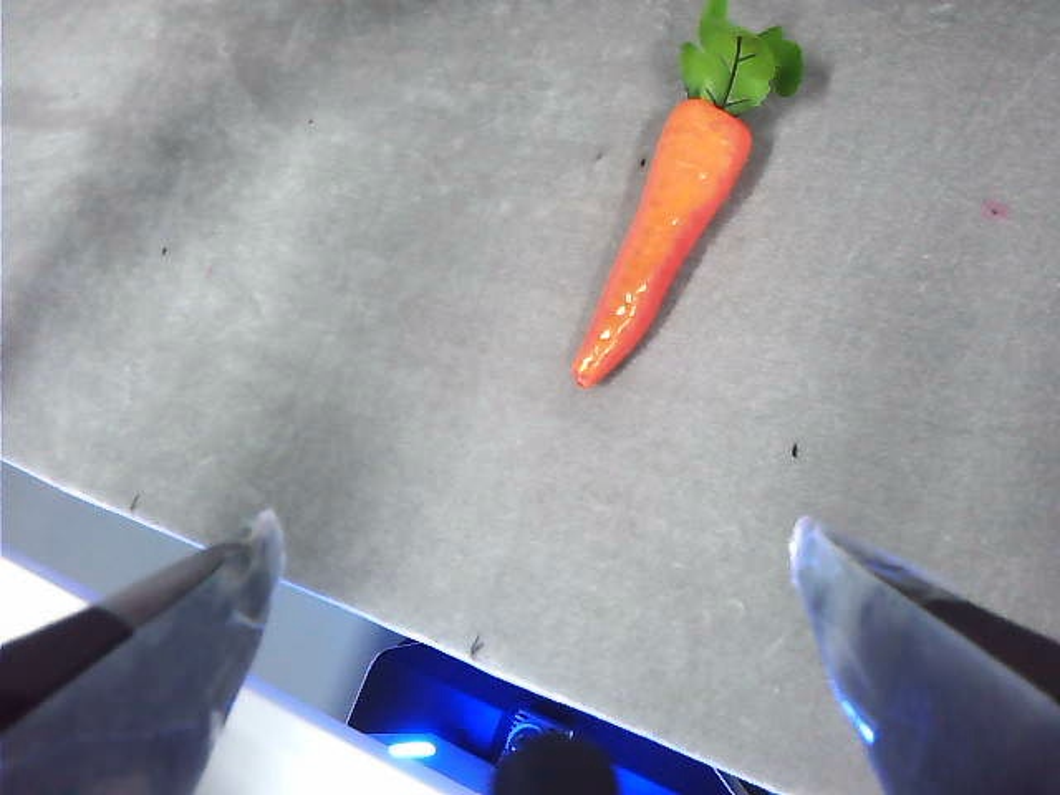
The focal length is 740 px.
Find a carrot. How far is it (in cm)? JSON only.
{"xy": [731, 70], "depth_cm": 32.8}
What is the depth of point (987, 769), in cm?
8.5
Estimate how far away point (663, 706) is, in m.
0.304
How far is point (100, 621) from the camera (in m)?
0.092
